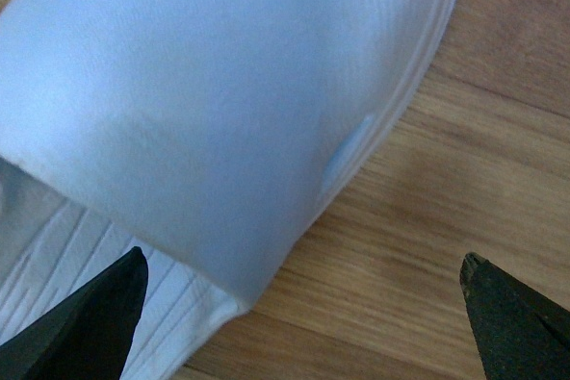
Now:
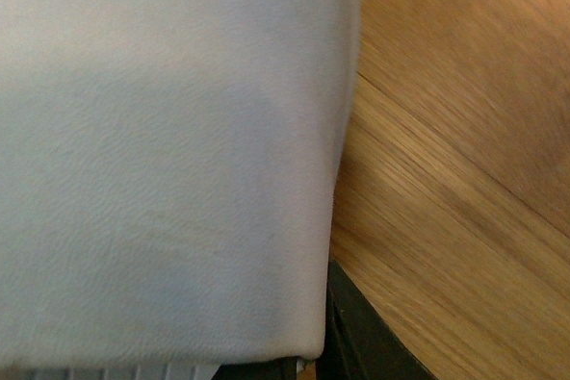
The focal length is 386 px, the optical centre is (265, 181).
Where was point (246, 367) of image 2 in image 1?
on the gripper
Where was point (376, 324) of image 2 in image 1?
on the gripper
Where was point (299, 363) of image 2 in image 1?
on the gripper
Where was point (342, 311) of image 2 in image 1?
on the gripper
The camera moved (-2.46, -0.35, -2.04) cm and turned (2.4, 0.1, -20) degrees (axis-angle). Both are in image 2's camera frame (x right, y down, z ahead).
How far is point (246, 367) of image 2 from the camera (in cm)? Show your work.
Same point in image 1: it moves with the camera, so can't triangulate
Depth by eye ≈ 5.8 cm
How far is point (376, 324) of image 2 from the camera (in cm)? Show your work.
Same point in image 1: it moves with the camera, so can't triangulate
Depth by eye ≈ 7.0 cm
